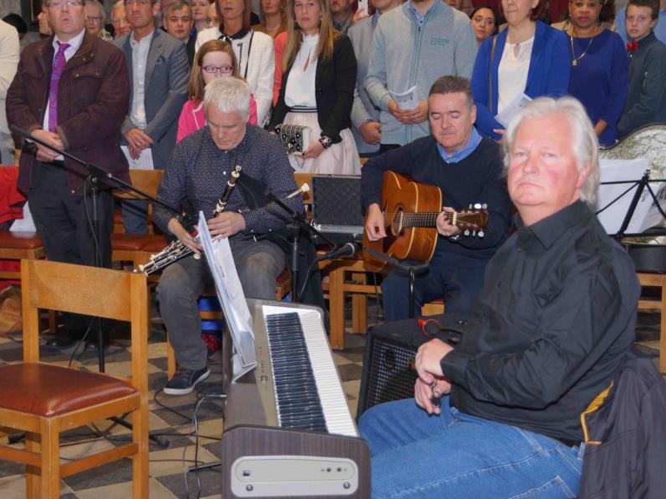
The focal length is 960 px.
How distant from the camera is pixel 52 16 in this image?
4810 mm

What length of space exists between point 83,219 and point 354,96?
68.1 inches

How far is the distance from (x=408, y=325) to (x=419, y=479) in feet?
3.81

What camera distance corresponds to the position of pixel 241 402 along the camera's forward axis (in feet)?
6.80

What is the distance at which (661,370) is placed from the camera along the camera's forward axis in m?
4.61

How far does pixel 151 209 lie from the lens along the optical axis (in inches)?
221

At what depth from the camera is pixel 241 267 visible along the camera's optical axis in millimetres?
4255

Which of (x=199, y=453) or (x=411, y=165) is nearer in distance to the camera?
(x=199, y=453)

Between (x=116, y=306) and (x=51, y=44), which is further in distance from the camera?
(x=51, y=44)

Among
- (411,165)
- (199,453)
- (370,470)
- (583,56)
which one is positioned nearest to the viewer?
(370,470)

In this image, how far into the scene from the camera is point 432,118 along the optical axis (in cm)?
408

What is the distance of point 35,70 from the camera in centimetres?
492

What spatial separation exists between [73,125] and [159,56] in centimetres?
120

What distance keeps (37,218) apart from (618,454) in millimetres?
3705

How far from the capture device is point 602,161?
3727 mm

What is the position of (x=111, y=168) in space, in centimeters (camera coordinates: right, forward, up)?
(-113, 493, 42)

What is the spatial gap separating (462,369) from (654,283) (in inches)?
113

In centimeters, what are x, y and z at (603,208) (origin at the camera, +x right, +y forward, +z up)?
(104, 370, 16)

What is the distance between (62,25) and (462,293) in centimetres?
243

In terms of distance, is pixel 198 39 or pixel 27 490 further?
pixel 198 39

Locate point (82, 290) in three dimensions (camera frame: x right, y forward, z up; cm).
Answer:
(-78, 301, -13)

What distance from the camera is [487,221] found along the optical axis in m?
3.87

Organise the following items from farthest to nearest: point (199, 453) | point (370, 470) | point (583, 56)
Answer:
point (583, 56), point (199, 453), point (370, 470)
